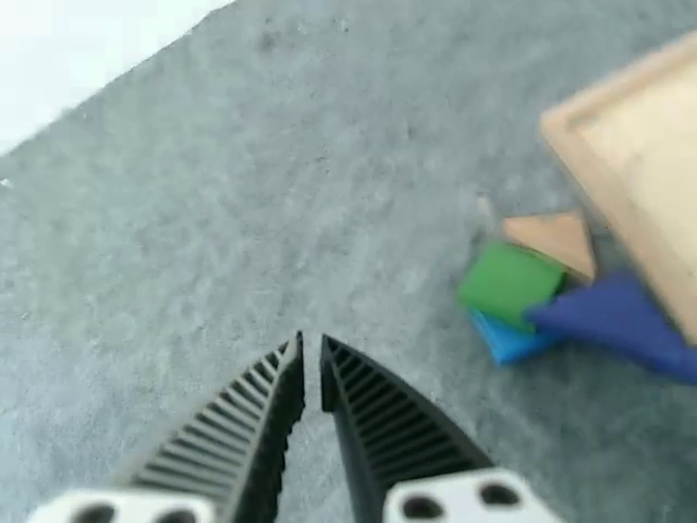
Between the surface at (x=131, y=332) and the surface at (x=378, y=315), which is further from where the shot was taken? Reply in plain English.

Ranking the surface at (x=378, y=315) and the surface at (x=131, y=332) by depth, the farther comes out as the surface at (x=131, y=332).

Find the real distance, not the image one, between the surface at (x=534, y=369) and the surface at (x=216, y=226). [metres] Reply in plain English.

A straight line from the surface at (x=534, y=369) to the surface at (x=216, y=226) would be 0.175 m long.

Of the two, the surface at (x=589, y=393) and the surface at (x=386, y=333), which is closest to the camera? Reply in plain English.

Looking at the surface at (x=589, y=393) and the surface at (x=386, y=333), what sits nearer the lens is the surface at (x=589, y=393).

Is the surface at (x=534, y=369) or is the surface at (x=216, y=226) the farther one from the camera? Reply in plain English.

Between the surface at (x=216, y=226) and the surface at (x=534, y=369), the one that lies farther from the camera is the surface at (x=216, y=226).

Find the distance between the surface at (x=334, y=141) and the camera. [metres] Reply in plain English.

From where the picture was taken, the surface at (x=334, y=141) is about 0.269 m away.

